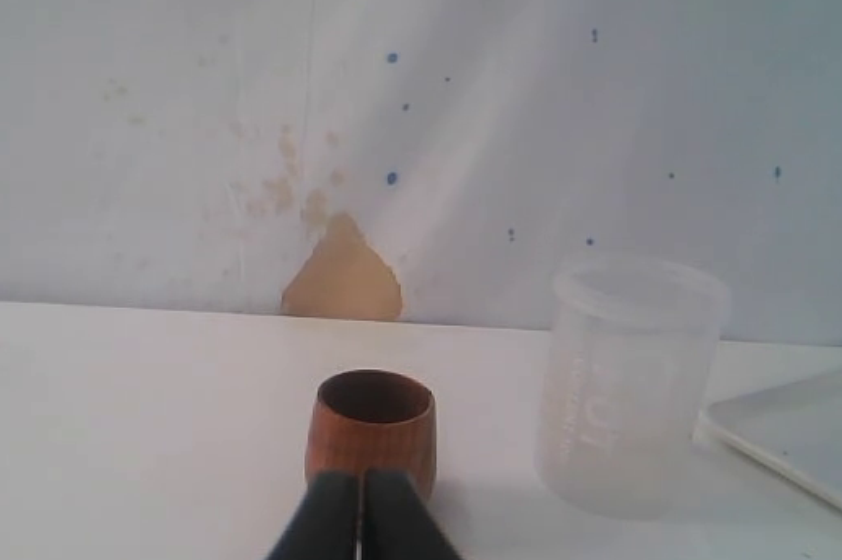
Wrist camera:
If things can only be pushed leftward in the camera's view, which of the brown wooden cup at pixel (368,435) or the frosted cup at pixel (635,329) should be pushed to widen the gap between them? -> the brown wooden cup
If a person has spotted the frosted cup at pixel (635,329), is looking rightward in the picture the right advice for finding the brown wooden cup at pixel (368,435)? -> no
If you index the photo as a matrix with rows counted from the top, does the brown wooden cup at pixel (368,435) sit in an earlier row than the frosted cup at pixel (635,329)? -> no
